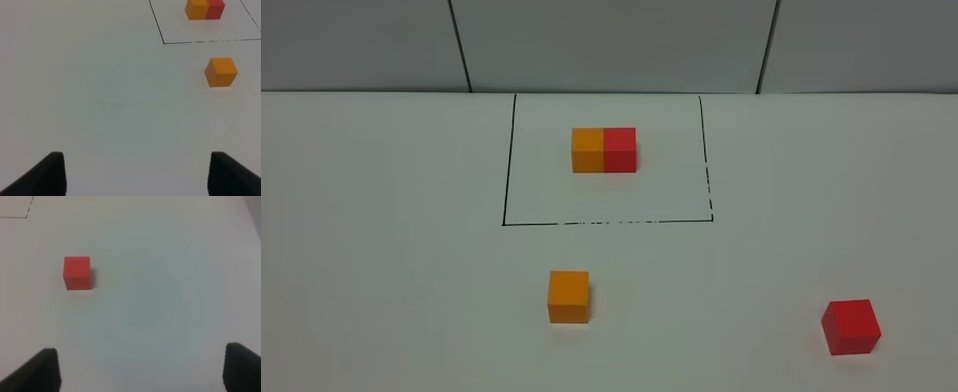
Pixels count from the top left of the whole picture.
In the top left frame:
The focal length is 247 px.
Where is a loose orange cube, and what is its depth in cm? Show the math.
Location: (220, 72)
Endpoints: (204, 72), (237, 72)
Size in pixels = 237 - 204 = 33 px
Physical size ≈ 6.3 cm
Distance from the camera = focal length · physical size / size in pixels = 247 · 6.3 / 33 = 47.2 cm
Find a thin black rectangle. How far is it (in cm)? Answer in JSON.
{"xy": [195, 42], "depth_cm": 56.1}
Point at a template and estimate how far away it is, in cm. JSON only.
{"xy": [204, 9], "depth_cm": 59.2}
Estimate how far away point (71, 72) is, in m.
0.476
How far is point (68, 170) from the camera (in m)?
0.362
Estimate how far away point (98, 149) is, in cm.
38.5
